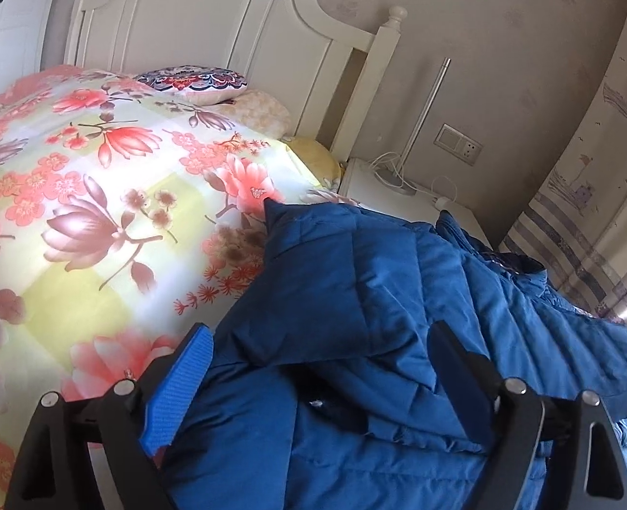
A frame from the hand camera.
Query: I need the actual distance from the surface at <499, 83> to the surface at <172, 83>, not the on-screen one. Give it in metres. Tell me briefly.
Result: Straight line: 1.021 m.
Query: Report the depth value at the surface at <499, 83>. Give it in metres. Answer in a sentence.
Result: That's 0.756 m.
Query: I'm trying to figure out if the surface at <429, 240> or the surface at <172, 83> is closer to the camera. Which? Answer in a sentence.
Result: I'd say the surface at <429, 240>.
Query: Which one is less deep in the scene, the surface at <83, 97> or the surface at <84, 261>? Tell me briefly.
Result: Should be the surface at <84, 261>.
